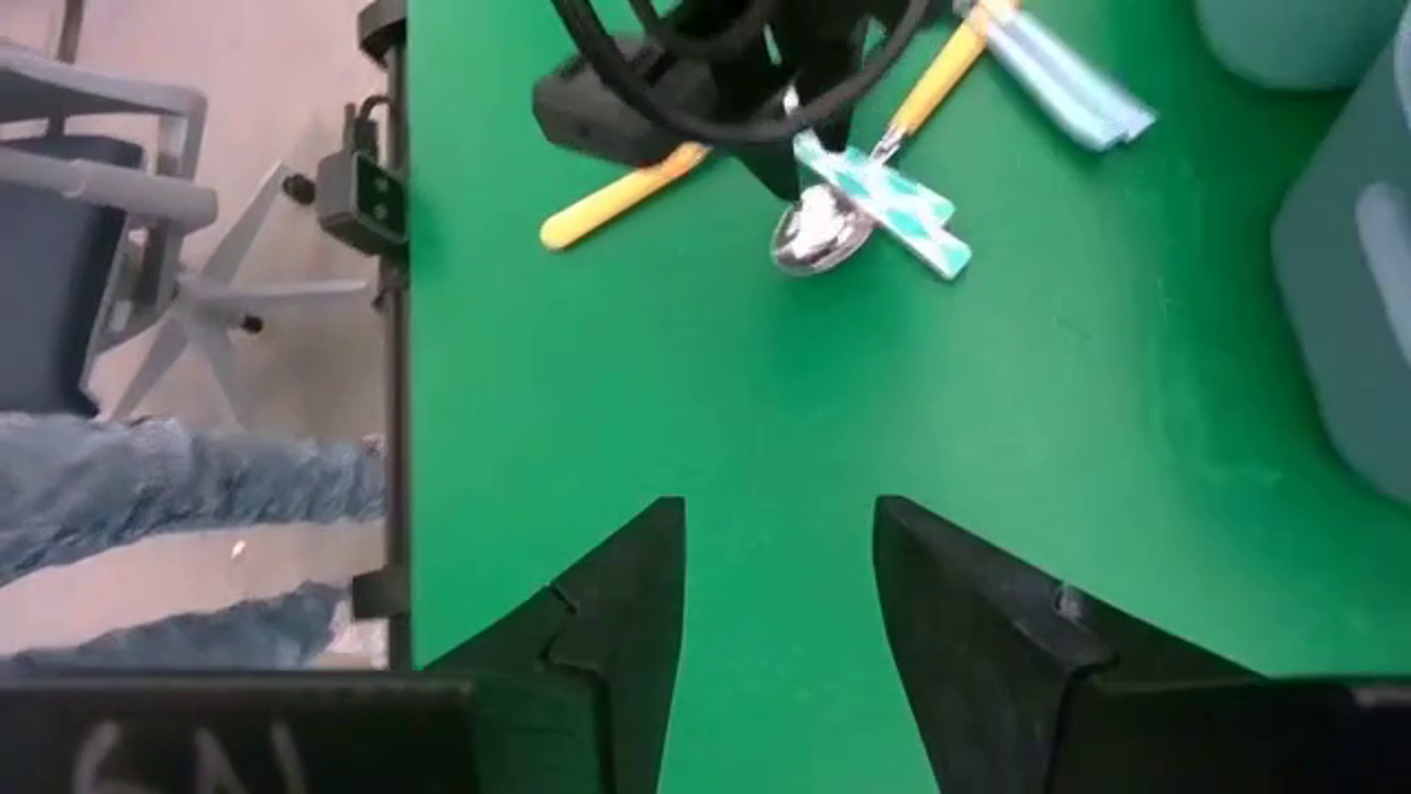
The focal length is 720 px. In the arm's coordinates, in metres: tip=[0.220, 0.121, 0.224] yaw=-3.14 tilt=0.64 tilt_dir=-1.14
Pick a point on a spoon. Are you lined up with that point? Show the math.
Spoon: pixel (825, 228)
Spot straight below the gripper: (886, 551)
Gap right in the picture: about -0.021 m
Gap up in the picture: about 0.152 m
Picture right, in the arm's axes = (cos(yaw), sin(yaw)) = (cos(-3.14), sin(-3.14)) = (-1.000, -0.002)
Picture up, in the arm's axes = (-sin(yaw), cos(yaw)) = (0.002, -1.000)
Move = gap right * picture right + gap up * picture up = -0.021 * (-1.000, -0.002) + 0.152 * (0.002, -1.000) = (0.021, -0.152) m
New position = tip + move = (0.220, 0.121) + (0.021, -0.152) = (0.241, -0.031) m
Length of the move = sqrt(0.021^2 + (-0.152)^2) = 0.153 m
Lined up (within 0.02 m)? 0.153 >= 0.02, so no
